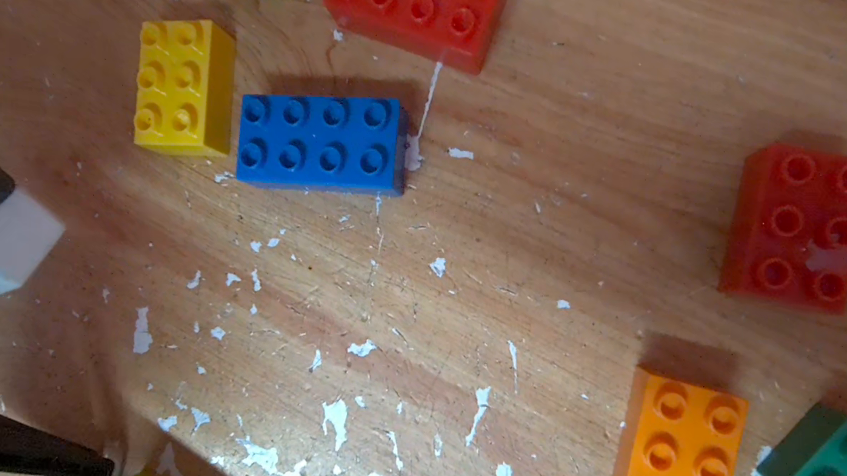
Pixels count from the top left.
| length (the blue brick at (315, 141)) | 7cm |
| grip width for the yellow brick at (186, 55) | 4cm |
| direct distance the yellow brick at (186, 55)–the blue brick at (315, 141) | 7cm |
